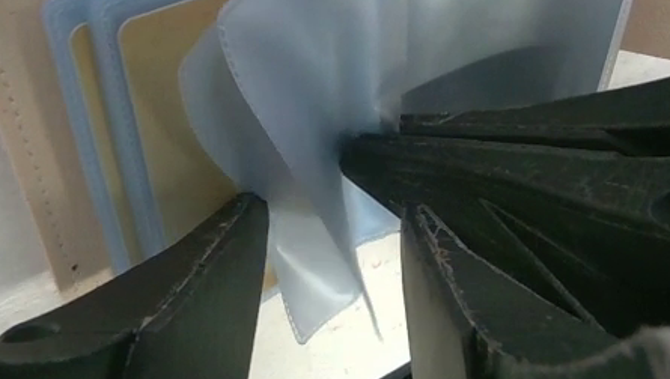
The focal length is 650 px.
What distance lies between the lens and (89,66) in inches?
4.83

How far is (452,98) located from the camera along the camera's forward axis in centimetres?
17.6

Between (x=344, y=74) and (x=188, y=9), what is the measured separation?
0.043m

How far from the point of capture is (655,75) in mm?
247

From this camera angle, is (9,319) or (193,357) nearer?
(193,357)

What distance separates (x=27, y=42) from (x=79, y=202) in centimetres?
3.8

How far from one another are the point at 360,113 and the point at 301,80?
0.020 metres

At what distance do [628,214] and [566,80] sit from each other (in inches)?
2.82

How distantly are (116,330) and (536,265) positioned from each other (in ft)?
0.293

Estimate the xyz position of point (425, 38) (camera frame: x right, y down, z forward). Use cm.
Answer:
(2.3, -3.8, 16.1)

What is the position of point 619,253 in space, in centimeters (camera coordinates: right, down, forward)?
(5.3, 1.2, 12.2)

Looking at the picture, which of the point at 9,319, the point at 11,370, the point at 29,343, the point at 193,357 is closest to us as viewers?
the point at 11,370

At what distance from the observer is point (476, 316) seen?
8.1cm

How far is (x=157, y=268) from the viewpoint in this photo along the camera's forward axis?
99 millimetres

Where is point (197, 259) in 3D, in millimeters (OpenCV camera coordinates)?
(-21, 11, 103)

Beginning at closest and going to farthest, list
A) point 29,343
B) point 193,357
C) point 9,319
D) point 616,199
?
point 29,343, point 193,357, point 616,199, point 9,319

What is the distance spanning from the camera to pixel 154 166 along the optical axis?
14.3 centimetres

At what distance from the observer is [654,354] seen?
0.032m

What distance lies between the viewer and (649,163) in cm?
12.1

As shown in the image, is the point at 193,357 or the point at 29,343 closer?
the point at 29,343

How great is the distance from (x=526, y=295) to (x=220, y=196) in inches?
3.50

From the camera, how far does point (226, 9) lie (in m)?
0.131

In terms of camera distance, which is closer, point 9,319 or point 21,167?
point 21,167
